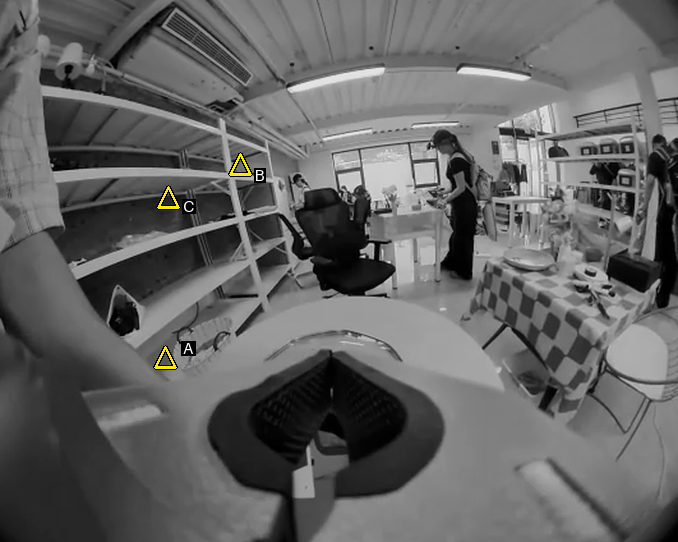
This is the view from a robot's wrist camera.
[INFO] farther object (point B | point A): Point B.
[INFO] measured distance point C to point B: 1.5 m.
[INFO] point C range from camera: 1.4 m.
